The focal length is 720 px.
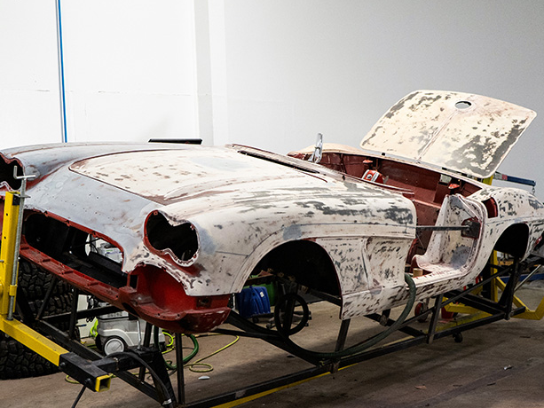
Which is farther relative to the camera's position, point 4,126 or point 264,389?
point 4,126

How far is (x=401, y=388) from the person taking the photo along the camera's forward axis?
4665mm

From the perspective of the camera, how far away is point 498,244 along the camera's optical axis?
526 cm

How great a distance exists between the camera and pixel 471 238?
443 cm

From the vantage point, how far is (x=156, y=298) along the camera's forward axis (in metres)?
2.76

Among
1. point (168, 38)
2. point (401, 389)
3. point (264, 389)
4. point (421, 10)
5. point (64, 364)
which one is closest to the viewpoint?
point (64, 364)

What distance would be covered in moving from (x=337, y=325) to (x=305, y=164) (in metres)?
3.16

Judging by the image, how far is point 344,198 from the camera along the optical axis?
10.4 feet

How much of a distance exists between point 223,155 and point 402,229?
95 centimetres

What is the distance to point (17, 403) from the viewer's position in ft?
14.4

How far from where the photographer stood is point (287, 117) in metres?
8.13

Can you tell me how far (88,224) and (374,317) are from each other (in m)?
2.38

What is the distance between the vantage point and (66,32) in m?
6.29

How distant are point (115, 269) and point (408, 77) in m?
7.29

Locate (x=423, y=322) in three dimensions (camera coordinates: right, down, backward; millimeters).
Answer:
(1304, 1025, -6318)

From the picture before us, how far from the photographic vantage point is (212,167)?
328 centimetres

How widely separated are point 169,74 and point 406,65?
12.8 feet

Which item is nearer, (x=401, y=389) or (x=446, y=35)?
(x=401, y=389)

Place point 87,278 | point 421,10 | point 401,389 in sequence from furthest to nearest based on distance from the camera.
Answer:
1. point 421,10
2. point 401,389
3. point 87,278

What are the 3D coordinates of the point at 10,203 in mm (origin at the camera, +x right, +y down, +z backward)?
(-1091, -3, -2928)

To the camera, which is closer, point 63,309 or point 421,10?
point 63,309

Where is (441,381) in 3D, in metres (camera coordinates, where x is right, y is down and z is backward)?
(1.12, 1.18, -4.83)

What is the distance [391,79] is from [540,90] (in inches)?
164
